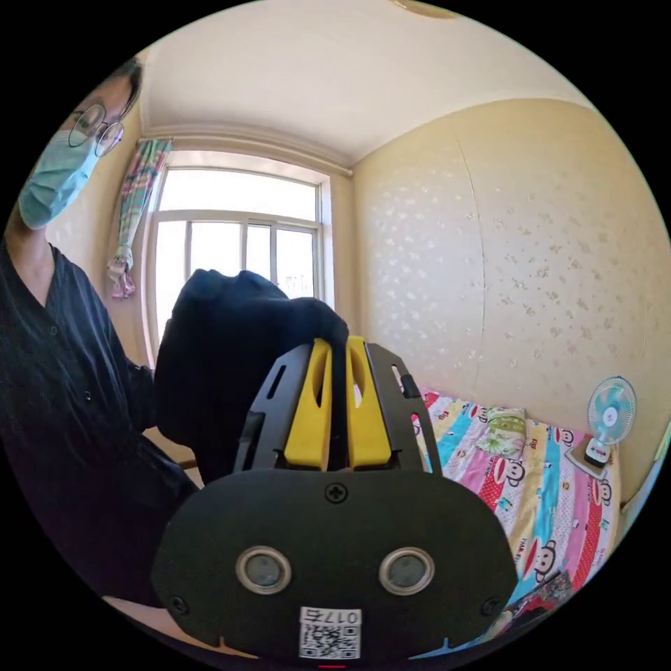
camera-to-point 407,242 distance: 5.1 feet
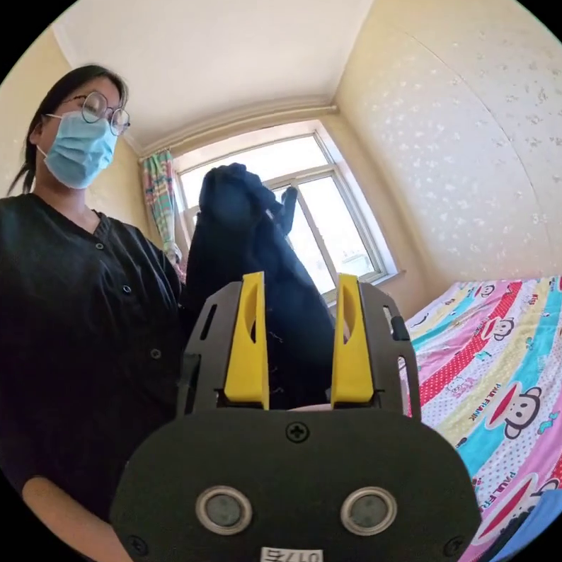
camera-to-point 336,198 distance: 6.9 feet
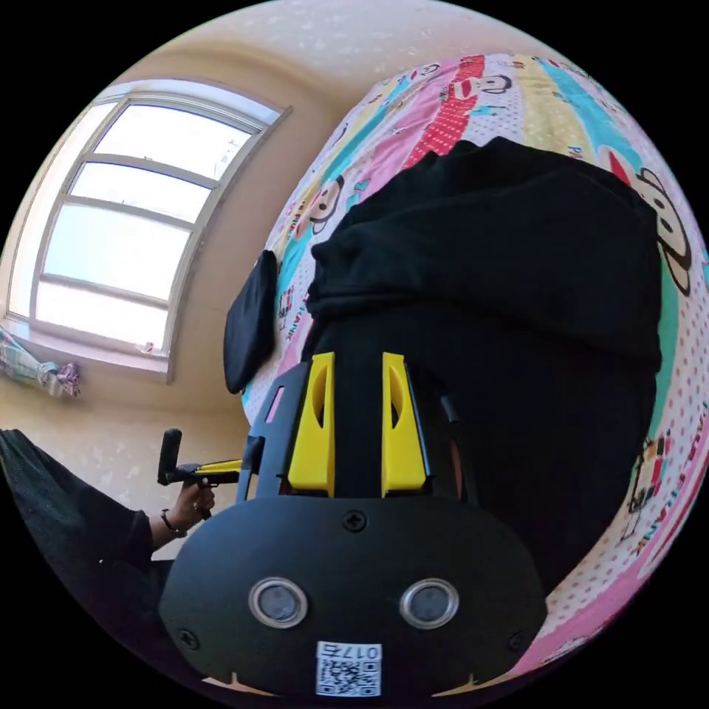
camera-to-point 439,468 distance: 0.2 feet
